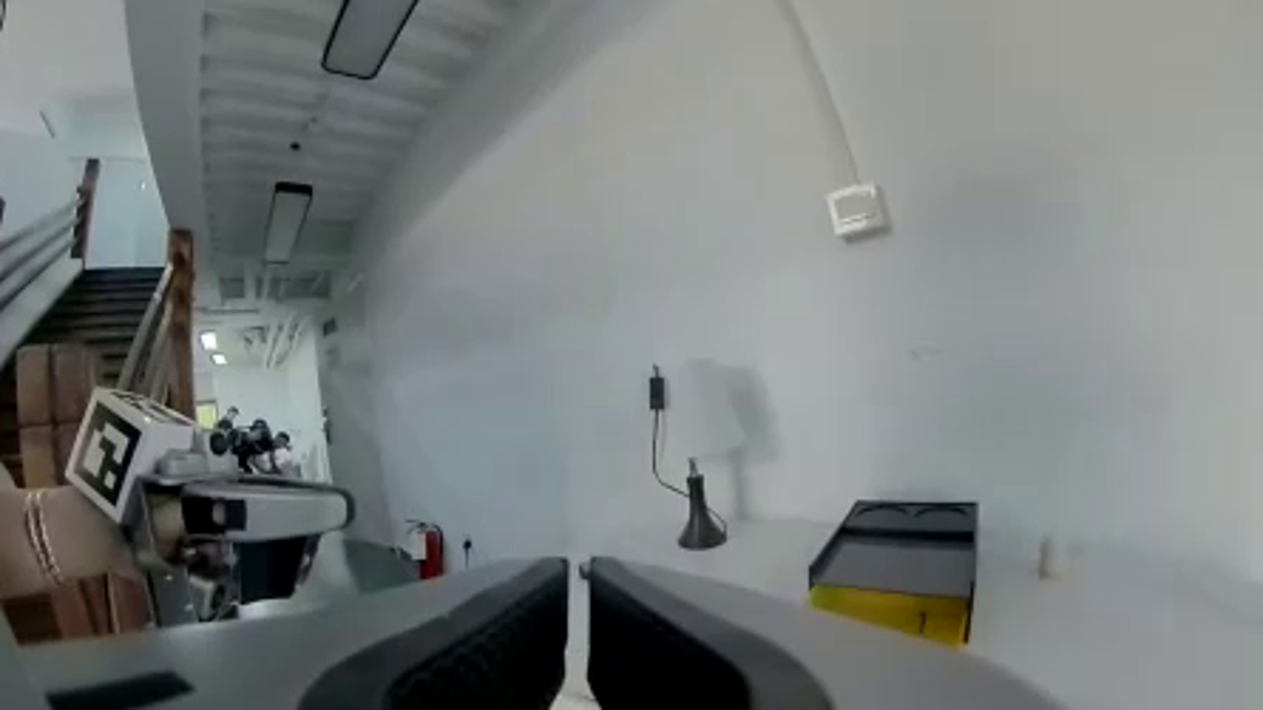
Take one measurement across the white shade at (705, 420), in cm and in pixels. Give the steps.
Physical size ≈ 17.2 cm
Endpoints: (705, 362), (705, 455)
Size in pixels = 455 − 362 = 93 px
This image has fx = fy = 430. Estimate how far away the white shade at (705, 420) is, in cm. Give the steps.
Depth = focal length × physical size / size in pixels = 430 × 17.2 / 93 = 79.5 cm
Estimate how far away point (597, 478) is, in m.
1.238
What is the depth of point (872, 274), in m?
0.687
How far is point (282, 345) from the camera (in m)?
4.025
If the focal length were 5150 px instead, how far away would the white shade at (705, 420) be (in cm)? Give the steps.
Depth = focal length × physical size / size in pixels = 5150 × 17.2 / 93 = 952.5 cm
